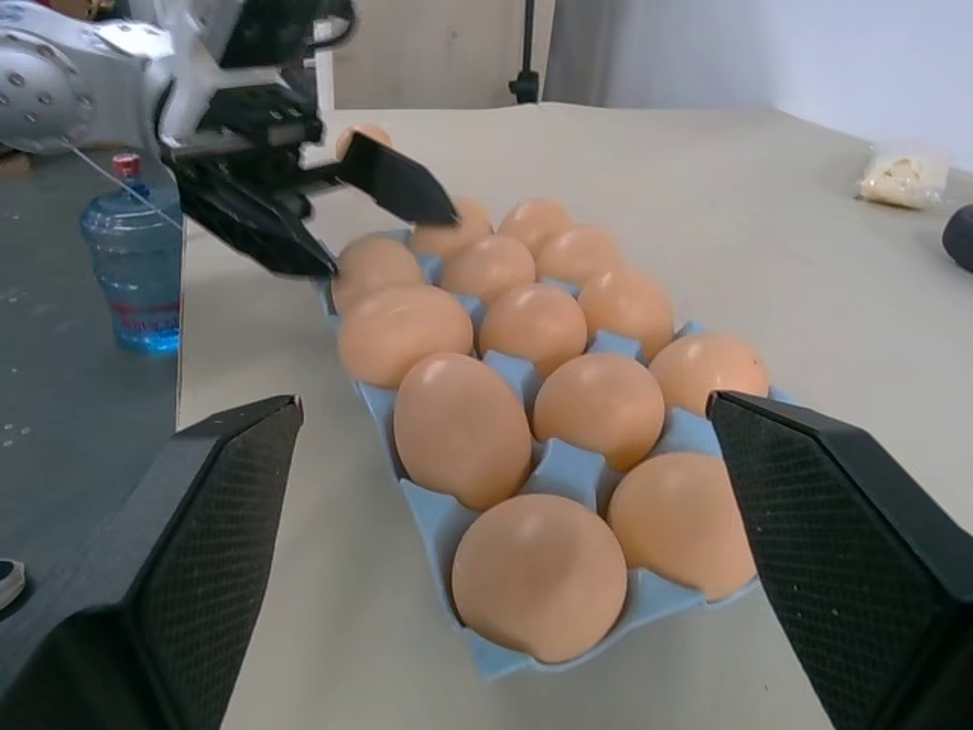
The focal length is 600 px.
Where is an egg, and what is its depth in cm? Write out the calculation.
Pixel: (538, 566)
Edge pixels: (459, 543), (622, 606)
Apparent size = √((622 - 459)² + (606 - 543)²) = 175 px
Physical size ≈ 4.2 cm
Distance from the camera = focal length · physical size / apparent size = 600 · 4.2 / 175 = 14.4 cm
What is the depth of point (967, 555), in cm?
5.8
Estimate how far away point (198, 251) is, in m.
0.360
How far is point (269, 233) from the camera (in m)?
0.224
